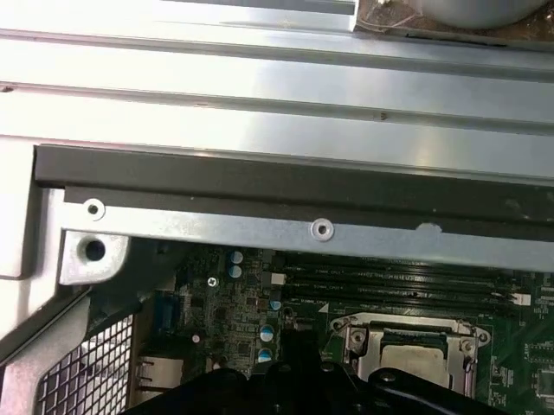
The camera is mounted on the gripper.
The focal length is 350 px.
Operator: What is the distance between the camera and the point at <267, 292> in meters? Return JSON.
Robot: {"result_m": 0.220}
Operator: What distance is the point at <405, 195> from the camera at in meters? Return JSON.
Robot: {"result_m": 0.073}
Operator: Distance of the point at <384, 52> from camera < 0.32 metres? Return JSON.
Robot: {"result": true}
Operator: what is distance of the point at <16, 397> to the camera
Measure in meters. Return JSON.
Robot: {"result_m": 0.088}
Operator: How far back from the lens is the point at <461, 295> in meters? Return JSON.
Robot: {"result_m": 0.218}
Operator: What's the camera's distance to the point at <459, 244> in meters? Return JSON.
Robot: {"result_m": 0.074}
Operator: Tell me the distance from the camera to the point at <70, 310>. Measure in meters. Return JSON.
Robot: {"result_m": 0.090}
